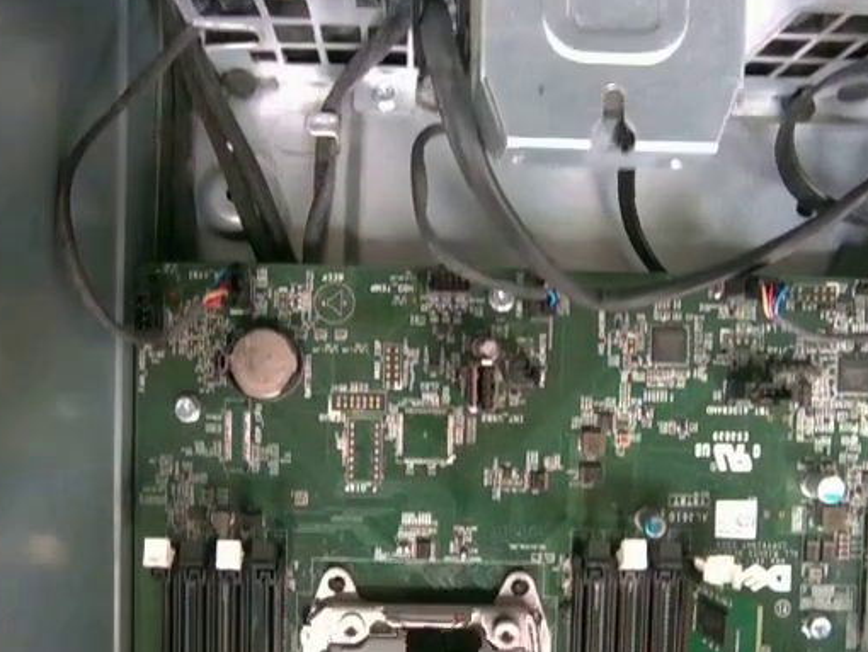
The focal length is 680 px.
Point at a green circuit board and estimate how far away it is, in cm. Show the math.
Position in the image: (456, 438)
Opposite edges: (135, 513), (863, 527)
Apparent span = √((863 − 135)² + (527 − 513)²) = 728 px
Physical span ≈ 22.5 cm
Depth = focal length × physical span ÷ apparent span = 680 × 22.5 ÷ 728 = 21.0 cm
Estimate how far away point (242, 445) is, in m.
0.206
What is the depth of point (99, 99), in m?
0.181
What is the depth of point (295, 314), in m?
0.205
